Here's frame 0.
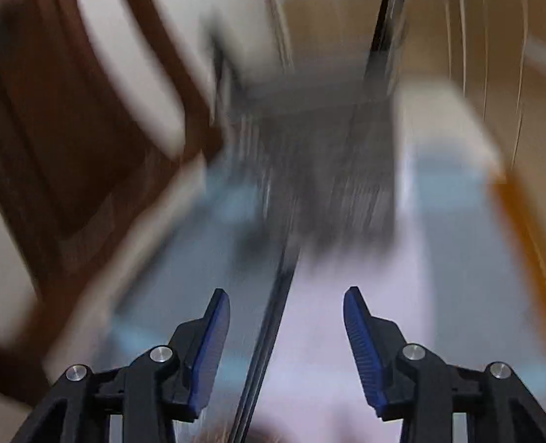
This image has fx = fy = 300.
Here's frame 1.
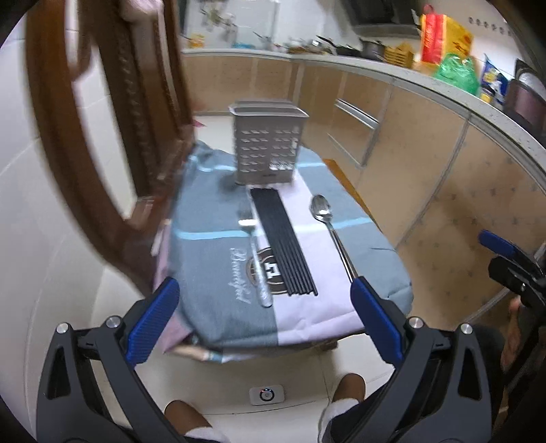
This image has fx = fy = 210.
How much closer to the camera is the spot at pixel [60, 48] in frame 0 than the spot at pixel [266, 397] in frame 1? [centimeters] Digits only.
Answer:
23.8
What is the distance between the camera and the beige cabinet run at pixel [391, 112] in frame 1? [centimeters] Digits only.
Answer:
65.4
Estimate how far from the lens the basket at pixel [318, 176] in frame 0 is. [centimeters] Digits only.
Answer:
25.0
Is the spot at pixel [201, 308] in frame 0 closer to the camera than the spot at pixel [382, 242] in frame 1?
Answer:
yes
